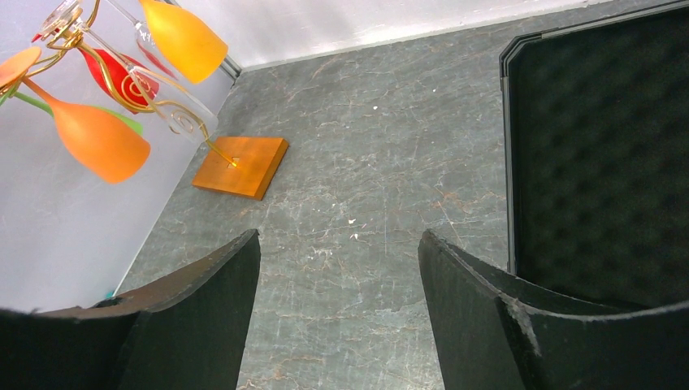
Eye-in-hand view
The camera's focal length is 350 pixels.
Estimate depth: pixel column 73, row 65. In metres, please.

Around 0.685 metres.

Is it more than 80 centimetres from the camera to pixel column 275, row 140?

Nope.

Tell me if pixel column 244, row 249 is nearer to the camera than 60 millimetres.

Nope.

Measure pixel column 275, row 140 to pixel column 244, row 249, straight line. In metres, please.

Around 0.539 metres.

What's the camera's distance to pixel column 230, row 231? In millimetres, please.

Around 612 millimetres.

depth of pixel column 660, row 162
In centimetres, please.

Around 23.3 centimetres.

